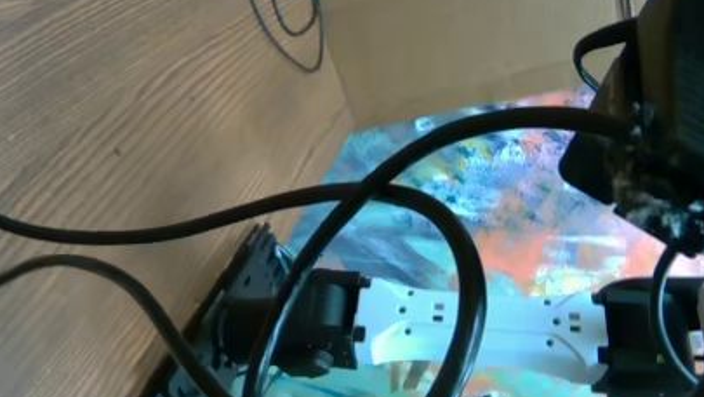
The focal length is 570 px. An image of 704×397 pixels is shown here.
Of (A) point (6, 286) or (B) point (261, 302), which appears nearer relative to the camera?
(A) point (6, 286)

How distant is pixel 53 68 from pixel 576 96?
2.463ft

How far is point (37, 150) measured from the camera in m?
0.407

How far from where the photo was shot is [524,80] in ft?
3.002

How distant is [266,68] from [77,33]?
0.311 m

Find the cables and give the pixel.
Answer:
(473, 312)

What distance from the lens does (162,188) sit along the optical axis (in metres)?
0.528

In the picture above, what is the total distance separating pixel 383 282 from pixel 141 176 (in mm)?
236

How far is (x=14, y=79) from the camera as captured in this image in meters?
0.398

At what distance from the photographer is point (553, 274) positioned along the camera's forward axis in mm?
1109

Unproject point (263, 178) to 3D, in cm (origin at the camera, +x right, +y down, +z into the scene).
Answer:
(-11.1, -2.4, 70.3)

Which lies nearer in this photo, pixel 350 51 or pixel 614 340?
pixel 614 340

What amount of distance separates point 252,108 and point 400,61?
13.17 inches

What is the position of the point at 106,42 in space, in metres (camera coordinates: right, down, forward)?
(-0.214, -0.136, 0.490)

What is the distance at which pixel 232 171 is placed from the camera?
2.095 feet

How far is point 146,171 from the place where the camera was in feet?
1.676

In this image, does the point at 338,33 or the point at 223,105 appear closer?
the point at 223,105

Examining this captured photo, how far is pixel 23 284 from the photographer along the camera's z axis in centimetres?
37.8
